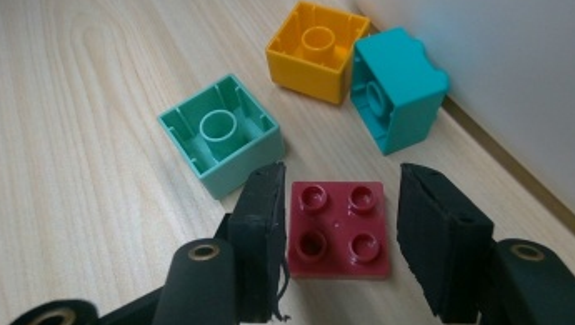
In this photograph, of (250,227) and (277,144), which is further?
(277,144)

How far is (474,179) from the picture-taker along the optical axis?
13.0 centimetres

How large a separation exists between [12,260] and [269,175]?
0.108 meters

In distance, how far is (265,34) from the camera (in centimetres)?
17.7

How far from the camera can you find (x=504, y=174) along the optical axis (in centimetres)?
12.9

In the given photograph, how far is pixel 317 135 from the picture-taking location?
0.146m

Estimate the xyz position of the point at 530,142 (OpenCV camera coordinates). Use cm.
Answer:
(7.6, -0.6, 10.8)

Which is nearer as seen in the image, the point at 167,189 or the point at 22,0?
the point at 167,189

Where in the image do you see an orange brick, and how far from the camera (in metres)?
(317, 47), 0.149 metres

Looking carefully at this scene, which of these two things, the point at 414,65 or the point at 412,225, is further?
the point at 414,65

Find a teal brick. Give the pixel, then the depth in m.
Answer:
[395,85], 0.116 m

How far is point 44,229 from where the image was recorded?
0.140 meters

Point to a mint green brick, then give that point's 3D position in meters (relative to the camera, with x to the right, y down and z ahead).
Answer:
(219, 134), at (-0.025, -0.010, 0.135)

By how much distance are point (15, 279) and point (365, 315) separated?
0.121 meters

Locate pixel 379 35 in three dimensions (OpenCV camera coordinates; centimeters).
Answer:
(3.3, -4.5, 12.7)

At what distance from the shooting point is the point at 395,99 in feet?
0.373

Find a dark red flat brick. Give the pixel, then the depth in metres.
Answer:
[340, 235], 0.106 metres

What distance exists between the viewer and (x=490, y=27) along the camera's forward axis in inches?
3.96

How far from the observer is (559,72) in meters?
0.088

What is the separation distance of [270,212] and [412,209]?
3.5 cm
